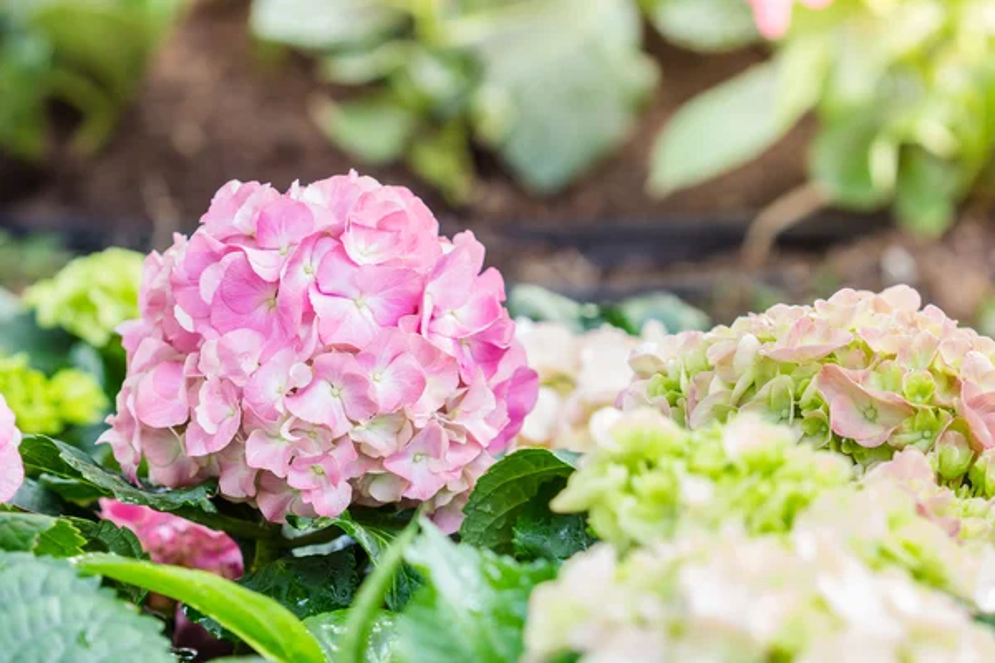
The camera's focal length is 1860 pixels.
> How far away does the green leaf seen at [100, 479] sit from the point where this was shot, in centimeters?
The camera is 72.2 cm from the green leaf seen at [100, 479].
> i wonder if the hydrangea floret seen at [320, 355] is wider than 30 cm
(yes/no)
no
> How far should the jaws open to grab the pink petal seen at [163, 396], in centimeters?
2.6 cm wide.
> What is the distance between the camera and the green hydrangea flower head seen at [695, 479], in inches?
Depth: 23.1 in.
